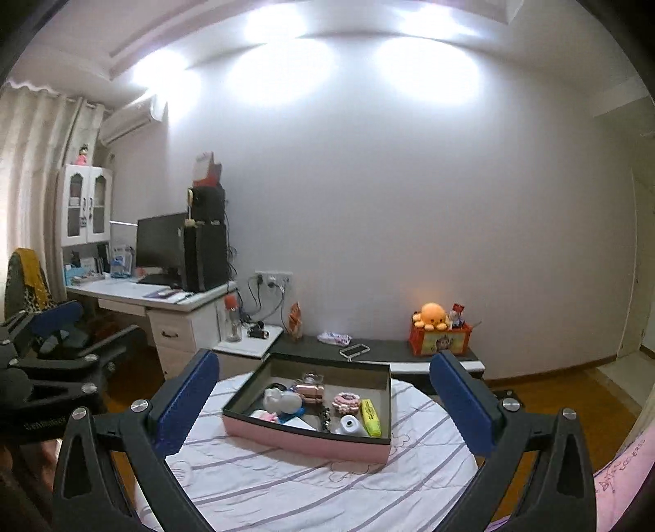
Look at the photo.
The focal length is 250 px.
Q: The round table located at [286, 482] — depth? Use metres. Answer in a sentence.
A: The distance from the camera to the round table located at [286, 482] is 0.271m.
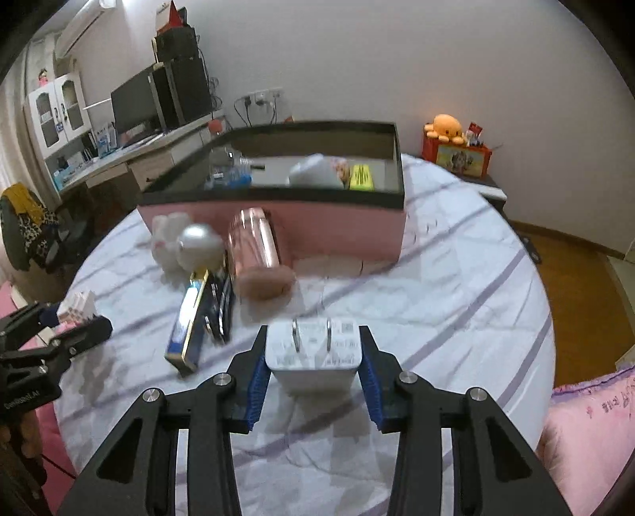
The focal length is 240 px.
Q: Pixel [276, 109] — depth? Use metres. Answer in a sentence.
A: The distance from the camera to pixel [276, 109] is 1.081m.
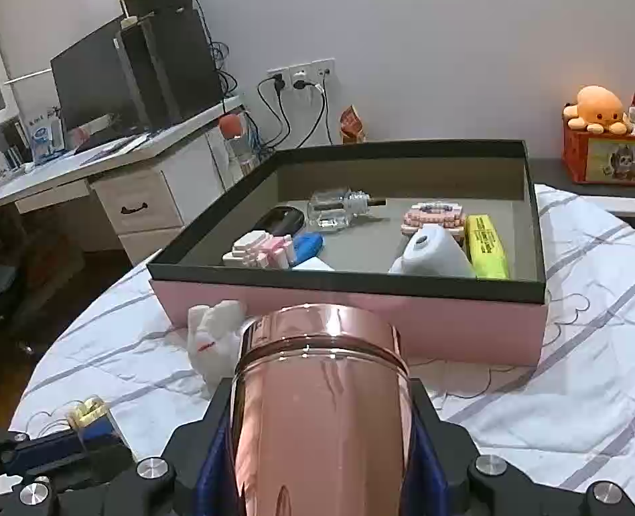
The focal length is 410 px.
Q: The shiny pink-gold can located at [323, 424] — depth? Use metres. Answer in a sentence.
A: The distance from the camera to the shiny pink-gold can located at [323, 424] is 0.076m.
